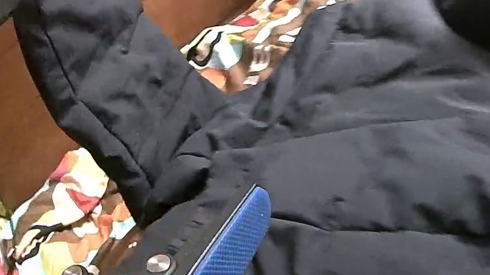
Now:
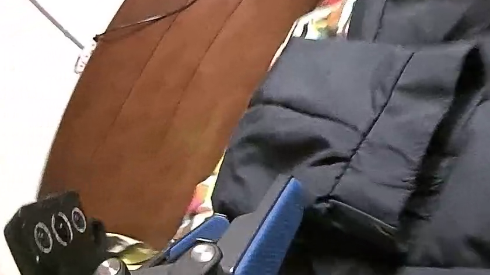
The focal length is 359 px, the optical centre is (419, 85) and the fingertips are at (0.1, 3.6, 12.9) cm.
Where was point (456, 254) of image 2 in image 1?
[408, 219]
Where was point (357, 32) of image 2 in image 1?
[304, 48]
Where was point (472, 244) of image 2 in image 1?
[422, 210]
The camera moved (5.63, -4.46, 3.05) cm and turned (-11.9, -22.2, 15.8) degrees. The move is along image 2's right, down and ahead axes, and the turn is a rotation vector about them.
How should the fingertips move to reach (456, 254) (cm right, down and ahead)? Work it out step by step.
In image 1: (408, 219)
Lens distortion: significant, but it mostly cancels in the depth
With the camera's turn undone = (408, 219) rotated by (11.9, 22.2, -15.8) degrees = (577, 125)
Shift in y = 125 - 254 = -129 px
Pixels from centre = 125 - 85 = 40 px
Depth = (focal length * move down - pixels from centre * move ahead) / shift = (359 * (-4.46) - 40 * 3.05) / (-129) = (-1601.14 - 122) / (-129) = -1723.14 / (-129) = 13.4 cm
Right of the camera ~ 1.5 cm
Down from the camera ~ 7.0 cm
From the fingertips = (right, down, depth) - fingertips = (1.5, 7.0, 13.4) - (0.1, 3.6, 12.9) = (1.4, 3.4, 0.5) cm
Between the fingers? no
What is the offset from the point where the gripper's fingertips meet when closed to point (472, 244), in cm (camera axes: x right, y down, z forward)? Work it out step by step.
In image 1: (422, 210)
Lens distortion: significant, but it mostly cancels in the depth
With the camera's turn undone = (422, 210) rotated by (11.9, 22.2, -15.8) degrees = (590, 113)
Shift in y = 113 - 244 = -131 px
Pixels from centre = 113 - 85 = 28 px
Depth = (focal length * move down - pixels from centre * move ahead) / shift = (359 * (-4.46) - 28 * 3.05) / (-131) = (-1601.14 - 85.4) / (-131) = -1686.54 / (-131) = 12.9 cm
Right of the camera ~ 2.1 cm
Down from the camera ~ 6.2 cm
From the fingertips = (right, down, depth) - fingertips = (2.1, 6.2, 12.9) - (0.1, 3.6, 12.9) = (2.0, 2.6, 0.0) cm
Between the fingers? no
